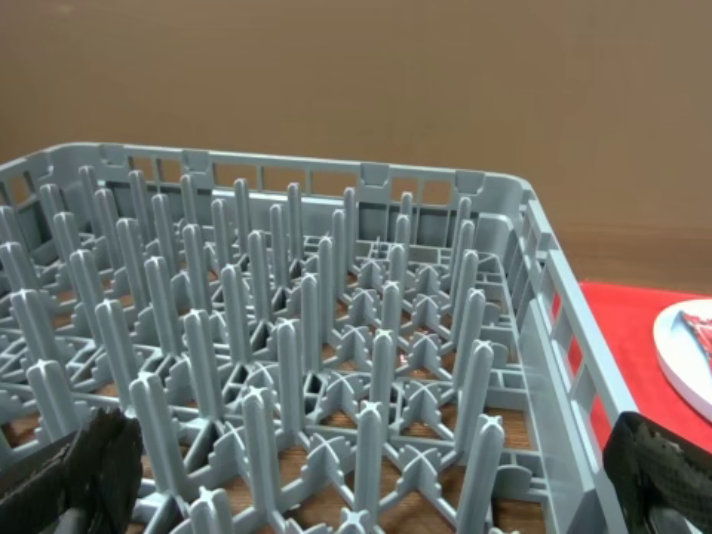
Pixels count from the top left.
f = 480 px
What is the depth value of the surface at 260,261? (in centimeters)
around 36.3 centimeters
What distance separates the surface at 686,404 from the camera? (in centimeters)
around 33.1 centimeters
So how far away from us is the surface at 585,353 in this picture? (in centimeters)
around 23.7 centimeters
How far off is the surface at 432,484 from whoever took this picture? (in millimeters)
around 254 millimeters
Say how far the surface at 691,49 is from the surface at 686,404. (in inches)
around 15.9 inches
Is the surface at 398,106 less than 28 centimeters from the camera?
no
